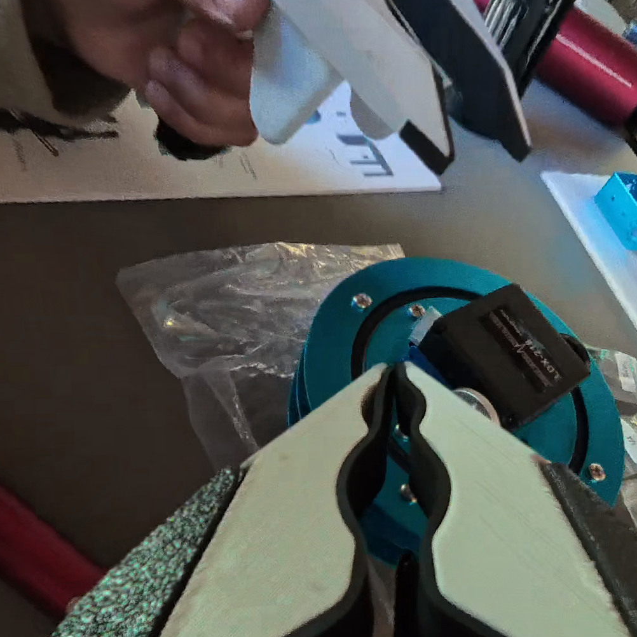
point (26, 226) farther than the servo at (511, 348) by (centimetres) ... 11.9
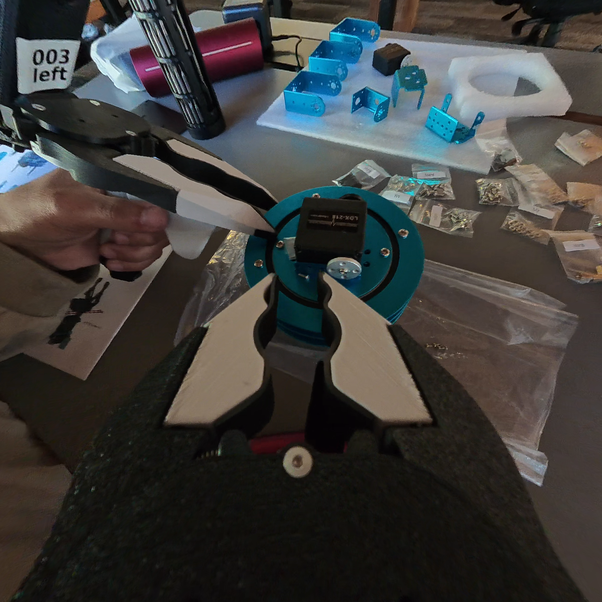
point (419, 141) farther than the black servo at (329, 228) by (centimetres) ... 16.6
